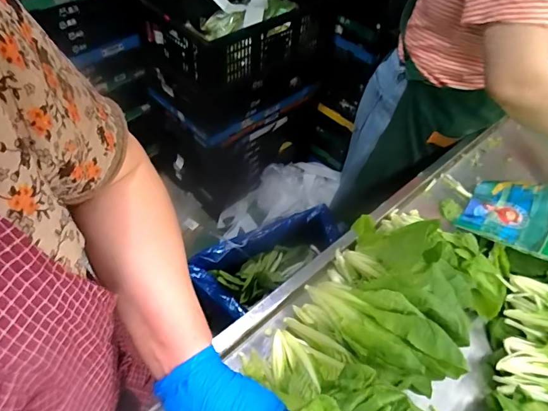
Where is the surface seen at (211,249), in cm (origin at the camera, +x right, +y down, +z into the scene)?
(-14.0, 10.0, 87.2)

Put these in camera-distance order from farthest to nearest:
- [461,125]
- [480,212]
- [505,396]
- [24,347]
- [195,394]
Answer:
[461,125], [480,212], [505,396], [195,394], [24,347]

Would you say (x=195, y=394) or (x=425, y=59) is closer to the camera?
(x=195, y=394)

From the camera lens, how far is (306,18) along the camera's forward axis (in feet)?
4.01

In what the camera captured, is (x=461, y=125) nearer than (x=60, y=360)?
No

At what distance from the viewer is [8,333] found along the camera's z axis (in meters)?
0.21

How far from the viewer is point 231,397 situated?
1.061 feet

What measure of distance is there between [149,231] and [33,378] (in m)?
0.16

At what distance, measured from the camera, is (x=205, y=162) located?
1.46 m

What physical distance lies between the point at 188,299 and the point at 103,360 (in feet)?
0.29

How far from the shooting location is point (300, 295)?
0.57m

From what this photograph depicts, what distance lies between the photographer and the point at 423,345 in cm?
43.2

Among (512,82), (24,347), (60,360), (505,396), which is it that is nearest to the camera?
(24,347)

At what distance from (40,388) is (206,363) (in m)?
0.13

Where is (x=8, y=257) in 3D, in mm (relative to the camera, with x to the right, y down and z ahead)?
(-142, 28, 208)

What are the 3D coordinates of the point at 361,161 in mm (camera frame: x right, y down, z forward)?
(230, -117, 1010)

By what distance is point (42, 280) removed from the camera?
0.22 meters

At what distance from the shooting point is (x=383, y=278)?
51.1cm

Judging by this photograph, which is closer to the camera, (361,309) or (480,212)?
(361,309)

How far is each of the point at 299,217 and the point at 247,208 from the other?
1.907 feet

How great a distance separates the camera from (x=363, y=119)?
987 millimetres

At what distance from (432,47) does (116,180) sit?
2.241 feet

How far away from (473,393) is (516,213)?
1.120 ft
